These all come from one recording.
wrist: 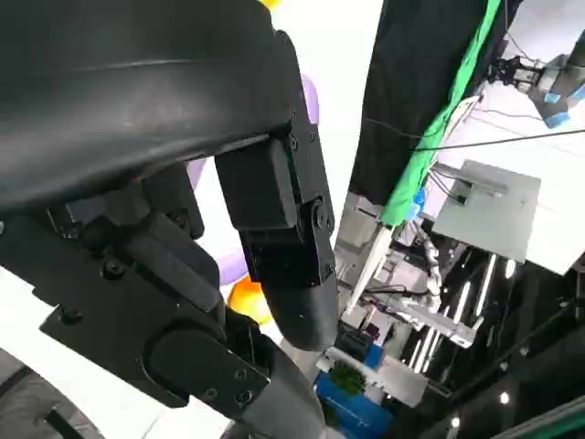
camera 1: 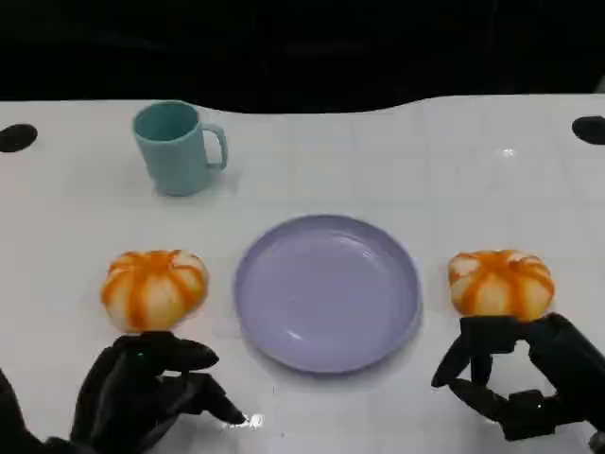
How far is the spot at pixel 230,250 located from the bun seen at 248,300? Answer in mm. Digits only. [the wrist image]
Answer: 58
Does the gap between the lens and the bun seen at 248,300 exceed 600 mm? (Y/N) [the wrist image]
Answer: N.
